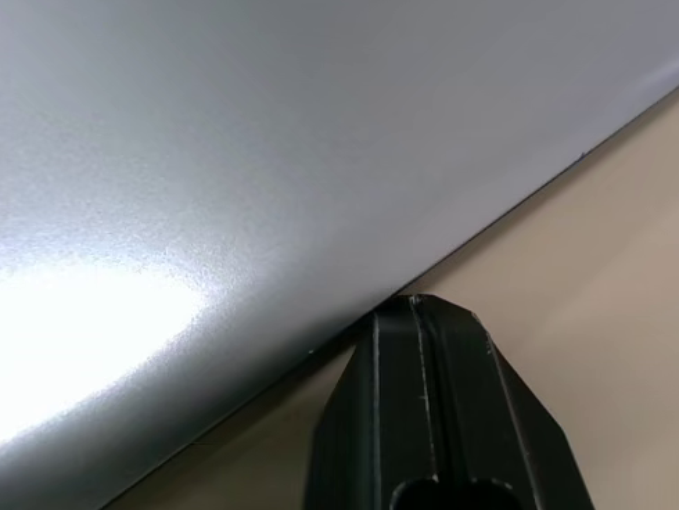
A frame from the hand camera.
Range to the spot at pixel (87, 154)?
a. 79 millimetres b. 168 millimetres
a. 79 millimetres
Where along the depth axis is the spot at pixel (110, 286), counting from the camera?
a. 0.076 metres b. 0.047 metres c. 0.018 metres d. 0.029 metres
a. 0.076 metres
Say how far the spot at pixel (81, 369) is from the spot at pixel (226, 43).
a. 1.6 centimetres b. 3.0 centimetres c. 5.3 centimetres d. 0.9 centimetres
c. 5.3 centimetres
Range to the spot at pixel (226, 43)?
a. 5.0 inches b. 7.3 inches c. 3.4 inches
c. 3.4 inches
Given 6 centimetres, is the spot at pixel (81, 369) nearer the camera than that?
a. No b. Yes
a. No
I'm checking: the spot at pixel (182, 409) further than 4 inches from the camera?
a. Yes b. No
b. No
